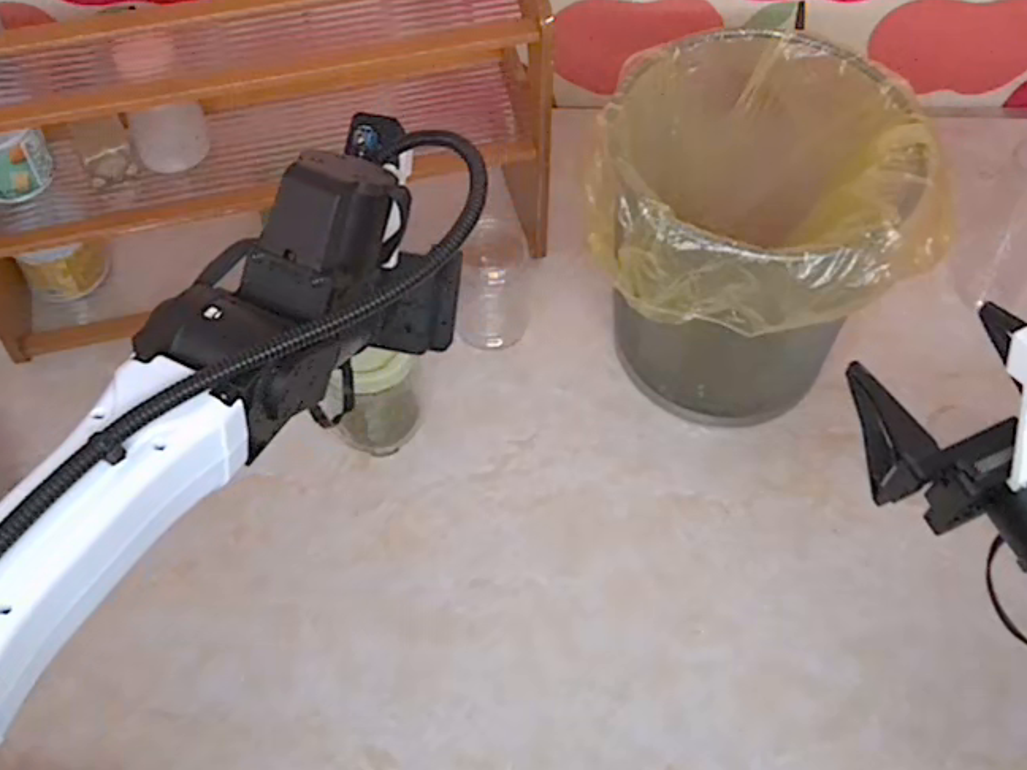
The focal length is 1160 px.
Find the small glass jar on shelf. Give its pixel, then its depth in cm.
(116, 176), 96.4 cm
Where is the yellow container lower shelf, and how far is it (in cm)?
(72, 270), 103.4 cm
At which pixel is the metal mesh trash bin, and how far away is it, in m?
(685, 366), 0.973 m
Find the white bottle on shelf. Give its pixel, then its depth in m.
(170, 137), 0.971 m
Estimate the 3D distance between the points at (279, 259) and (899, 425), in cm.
34.6
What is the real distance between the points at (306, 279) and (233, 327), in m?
0.051
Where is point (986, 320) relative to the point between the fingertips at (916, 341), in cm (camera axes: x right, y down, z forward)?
4.5, -1.2, 0.8
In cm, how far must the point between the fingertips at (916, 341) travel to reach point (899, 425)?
8.2
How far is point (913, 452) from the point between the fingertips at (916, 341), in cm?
10.0
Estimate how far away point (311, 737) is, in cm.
83.5
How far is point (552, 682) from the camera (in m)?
0.864
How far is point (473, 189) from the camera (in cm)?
63.2
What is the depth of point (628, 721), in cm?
84.6
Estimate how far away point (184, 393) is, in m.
0.536
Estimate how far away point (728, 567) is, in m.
0.921
